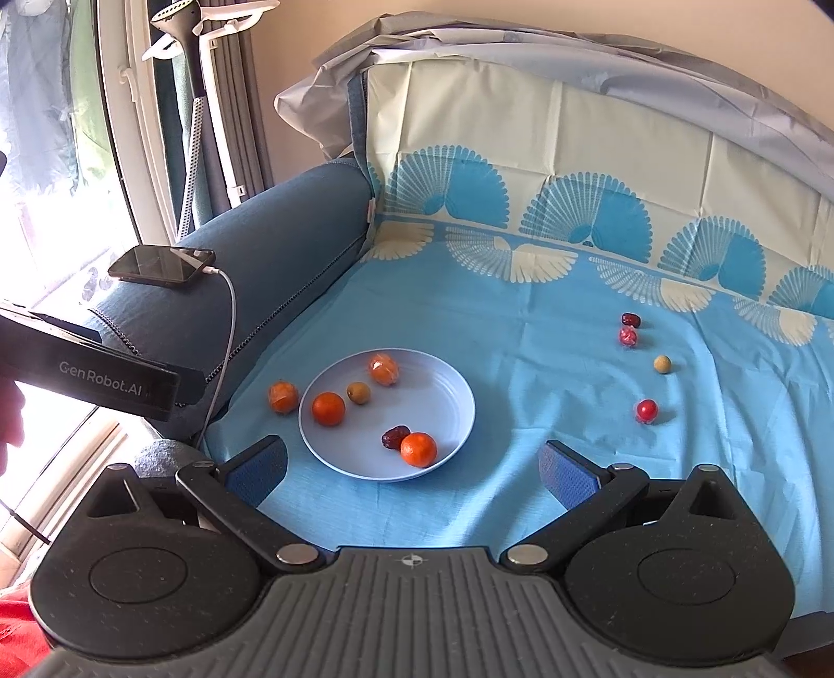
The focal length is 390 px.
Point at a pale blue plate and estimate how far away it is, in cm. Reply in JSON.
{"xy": [432, 401], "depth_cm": 45.9}
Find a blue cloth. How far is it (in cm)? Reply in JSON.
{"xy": [745, 401], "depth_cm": 41.1}
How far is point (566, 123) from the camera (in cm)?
60.6
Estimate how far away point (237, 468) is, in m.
0.096
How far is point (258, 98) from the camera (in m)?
0.937
